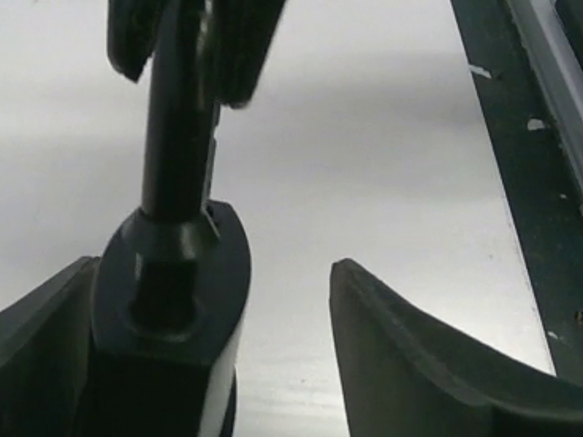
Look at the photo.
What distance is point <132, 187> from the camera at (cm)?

Around 25.3 cm

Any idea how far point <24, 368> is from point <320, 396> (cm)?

Around 12.6 cm

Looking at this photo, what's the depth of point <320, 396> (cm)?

Around 20.1 cm

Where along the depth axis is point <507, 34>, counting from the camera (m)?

Around 0.364 m

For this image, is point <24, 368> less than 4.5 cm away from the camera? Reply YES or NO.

NO

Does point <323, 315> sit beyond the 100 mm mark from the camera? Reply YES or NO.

YES

